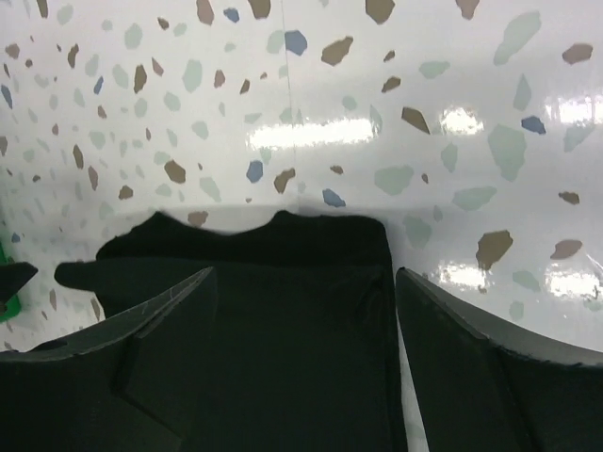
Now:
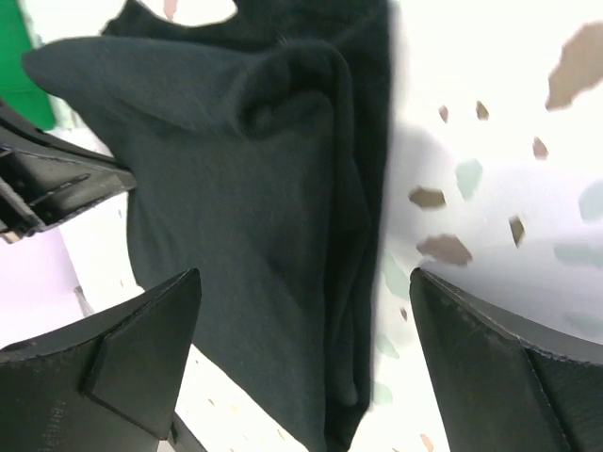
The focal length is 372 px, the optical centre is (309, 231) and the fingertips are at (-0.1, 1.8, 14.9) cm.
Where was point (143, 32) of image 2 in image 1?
[173, 235]
